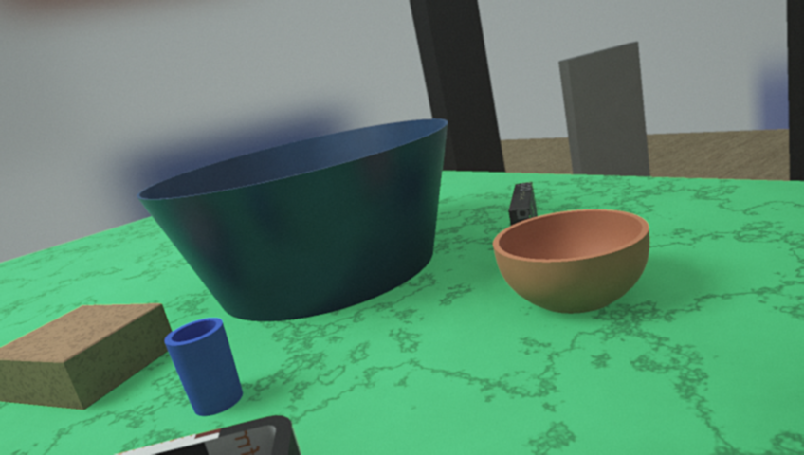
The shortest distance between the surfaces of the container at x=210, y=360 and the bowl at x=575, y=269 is 15.9 cm.
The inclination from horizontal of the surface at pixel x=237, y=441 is 90 deg.
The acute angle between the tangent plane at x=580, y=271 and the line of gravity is 3 deg.
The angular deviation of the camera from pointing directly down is 74 deg.
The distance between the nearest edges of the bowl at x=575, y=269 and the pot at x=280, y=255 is 7.1 cm.
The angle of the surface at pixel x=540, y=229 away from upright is 4 deg.
